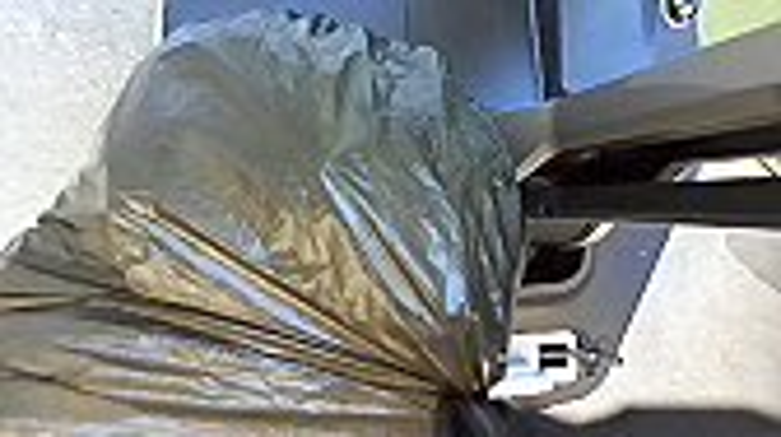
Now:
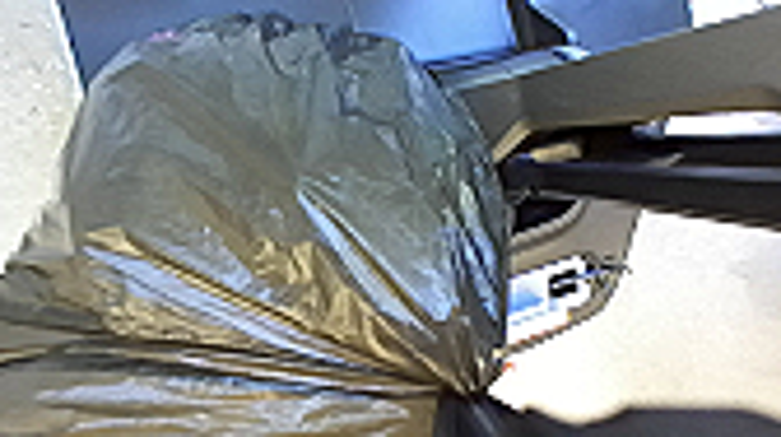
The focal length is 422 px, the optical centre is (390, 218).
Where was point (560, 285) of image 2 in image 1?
[550, 356]
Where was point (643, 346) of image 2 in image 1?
out of view
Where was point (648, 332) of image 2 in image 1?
out of view
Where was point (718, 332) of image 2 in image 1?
out of view
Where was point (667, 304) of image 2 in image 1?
out of view
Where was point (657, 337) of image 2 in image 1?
out of view
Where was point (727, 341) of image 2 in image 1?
out of view
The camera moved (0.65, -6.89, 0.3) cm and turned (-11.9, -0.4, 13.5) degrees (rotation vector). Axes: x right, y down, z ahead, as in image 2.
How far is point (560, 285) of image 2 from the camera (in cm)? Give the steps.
Match in image 1: (550, 356)
Lens distortion: small
Without the rotation = (550, 356) rotated by (11.9, 0.4, -13.5) degrees = (565, 225)
Shift in y = 225 - 285 = -60 px
Pixels from centre = 225 - 218 = 7 px
Depth = (focal length · move down - pixels from centre · move ahead) / shift = (422 · (-6.89) - 7 · 0.3) / (-60) = (-2907.58 - 2.1) / (-60) = -2909.68 / (-60) = 48.5 cm
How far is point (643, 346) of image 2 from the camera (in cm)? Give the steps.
Match in image 1: out of view, so can't triangulate
Estimated depth ≈ 120.7 cm
